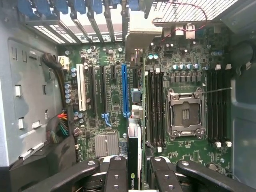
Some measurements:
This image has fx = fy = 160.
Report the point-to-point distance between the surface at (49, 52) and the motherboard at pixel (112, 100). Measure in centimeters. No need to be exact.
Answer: 14 cm
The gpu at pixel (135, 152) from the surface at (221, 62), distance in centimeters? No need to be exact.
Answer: 27 cm
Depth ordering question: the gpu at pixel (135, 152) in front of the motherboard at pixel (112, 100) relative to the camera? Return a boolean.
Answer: true
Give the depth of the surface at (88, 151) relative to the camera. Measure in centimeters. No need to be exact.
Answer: 31 cm
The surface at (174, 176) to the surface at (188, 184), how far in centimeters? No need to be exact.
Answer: 2 cm
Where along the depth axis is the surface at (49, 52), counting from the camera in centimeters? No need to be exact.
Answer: 26 cm
